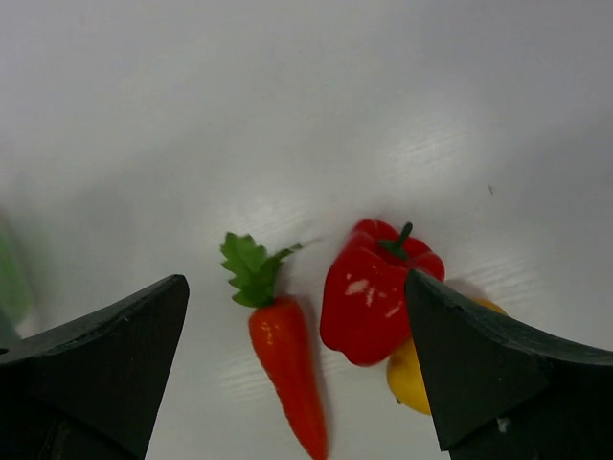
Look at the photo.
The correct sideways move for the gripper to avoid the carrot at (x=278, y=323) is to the right.
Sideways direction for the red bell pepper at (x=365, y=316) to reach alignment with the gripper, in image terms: left.
